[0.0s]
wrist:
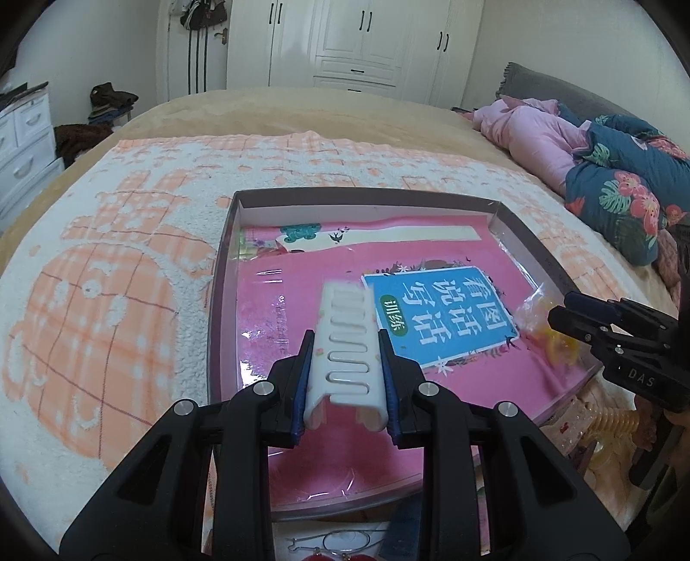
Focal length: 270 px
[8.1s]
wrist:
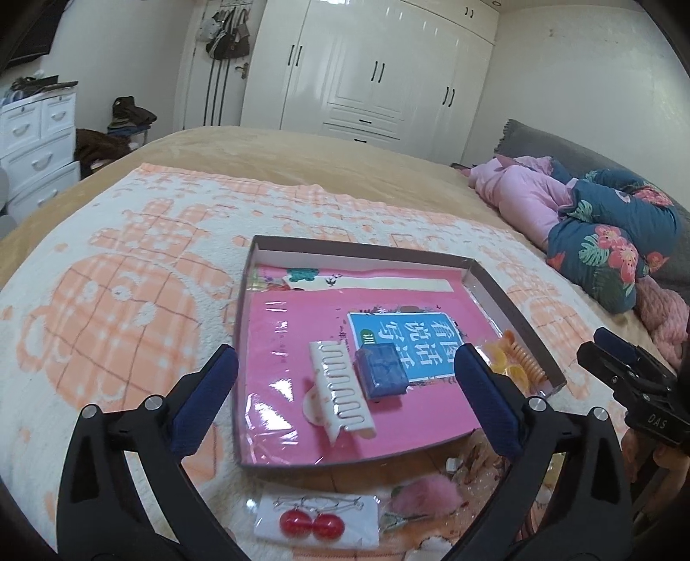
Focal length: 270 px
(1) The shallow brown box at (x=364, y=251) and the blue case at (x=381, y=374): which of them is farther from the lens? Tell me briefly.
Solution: the shallow brown box
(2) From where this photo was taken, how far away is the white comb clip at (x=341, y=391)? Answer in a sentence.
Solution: That's 15.0cm.
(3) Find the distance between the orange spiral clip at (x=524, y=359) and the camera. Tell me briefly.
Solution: Around 23.4cm.
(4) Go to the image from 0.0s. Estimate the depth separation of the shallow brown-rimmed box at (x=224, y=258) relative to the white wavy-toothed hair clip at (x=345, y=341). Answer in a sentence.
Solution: It's 6.0cm deeper.
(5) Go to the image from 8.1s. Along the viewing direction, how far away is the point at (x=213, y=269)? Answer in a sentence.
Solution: That's 26.2cm.
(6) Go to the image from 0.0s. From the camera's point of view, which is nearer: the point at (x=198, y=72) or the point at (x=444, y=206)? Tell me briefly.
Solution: The point at (x=444, y=206), I think.
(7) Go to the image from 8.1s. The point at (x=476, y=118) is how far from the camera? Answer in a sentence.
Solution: Its depth is about 228.0cm.
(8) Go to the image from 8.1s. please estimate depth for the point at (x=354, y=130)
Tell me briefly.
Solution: 231.8cm.
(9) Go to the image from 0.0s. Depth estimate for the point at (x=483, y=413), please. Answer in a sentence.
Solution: It's about 6.4cm away.
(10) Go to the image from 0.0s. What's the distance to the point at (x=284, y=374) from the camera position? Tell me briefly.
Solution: 8.2cm, roughly.
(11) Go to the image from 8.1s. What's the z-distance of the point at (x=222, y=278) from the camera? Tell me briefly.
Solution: 25.8cm or so.
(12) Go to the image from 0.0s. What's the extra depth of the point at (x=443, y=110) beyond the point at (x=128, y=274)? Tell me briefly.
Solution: About 121.7cm.
